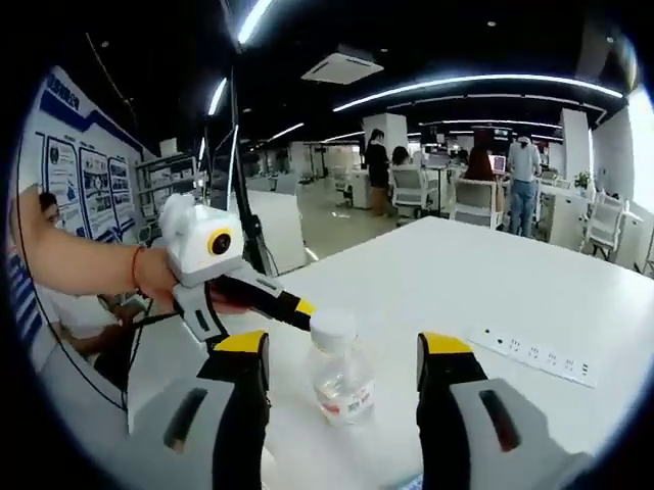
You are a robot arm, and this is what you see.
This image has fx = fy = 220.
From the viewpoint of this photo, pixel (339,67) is 2.45 meters away.
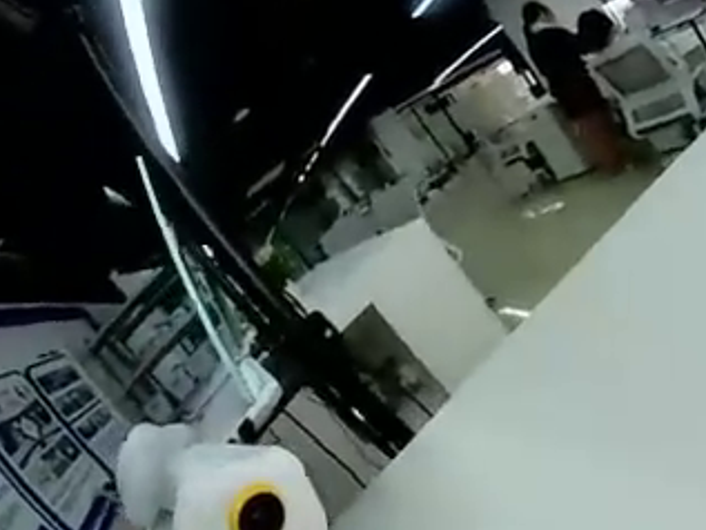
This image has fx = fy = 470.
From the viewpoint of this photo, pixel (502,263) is 3.17 meters away.
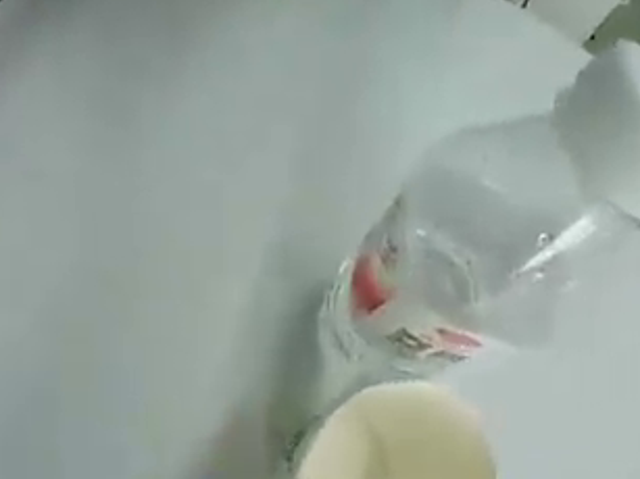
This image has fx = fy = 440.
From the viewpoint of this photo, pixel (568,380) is 0.23 meters away.
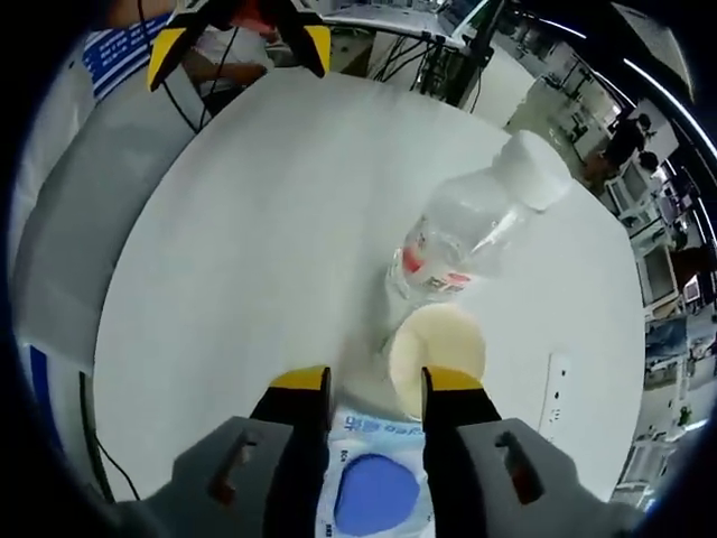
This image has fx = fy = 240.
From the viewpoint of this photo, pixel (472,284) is 0.13 meters away.
